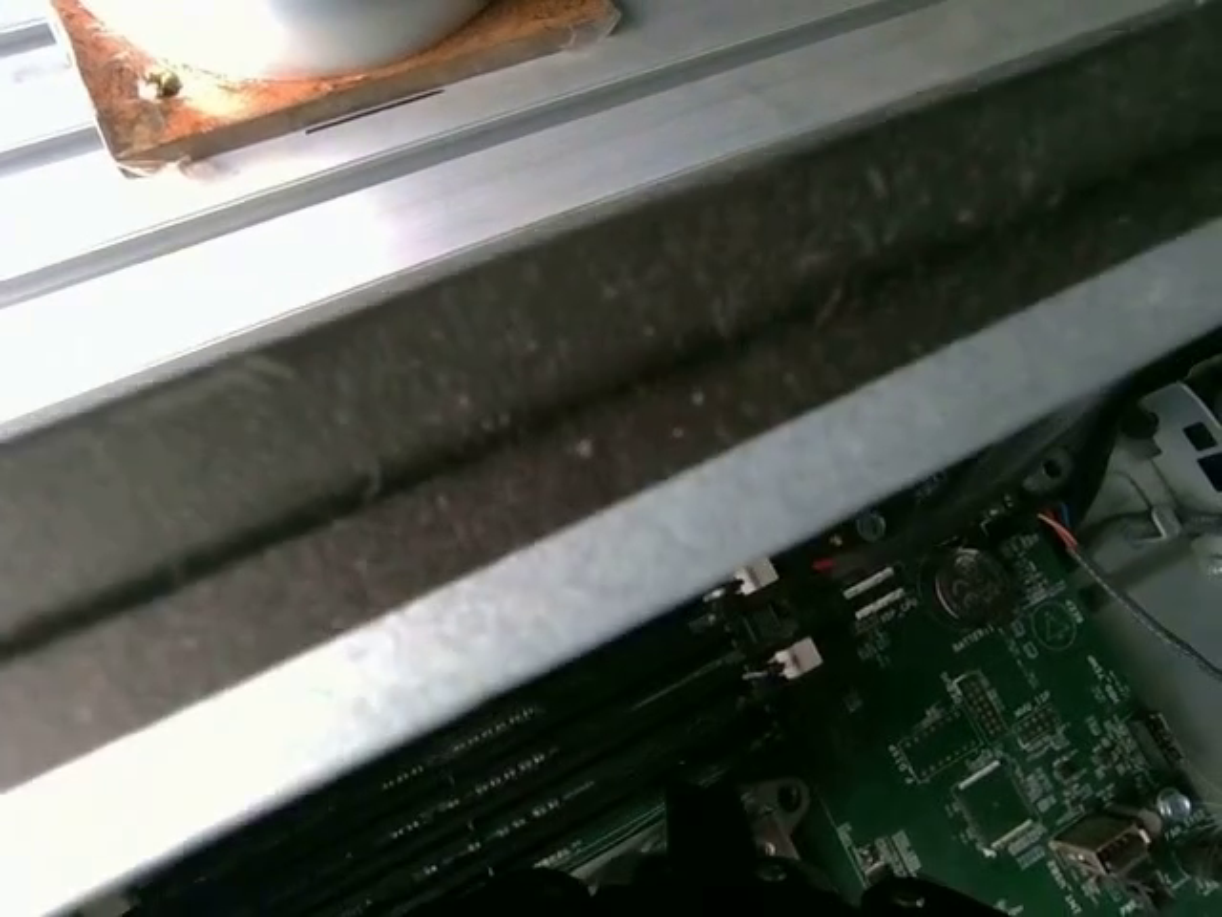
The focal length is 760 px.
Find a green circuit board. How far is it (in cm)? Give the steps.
Pixel: (961, 746)
Opposite edges: (800, 725), (1163, 725)
Apparent span = 1163 - 800 = 363 px
Actual span ~ 9.3 cm
Distance = focal length * actual span / apparent span = 760 * 9.3 / 363 = 19.5 cm
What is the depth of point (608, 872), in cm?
16.6
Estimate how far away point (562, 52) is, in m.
0.245
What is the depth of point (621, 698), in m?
0.175
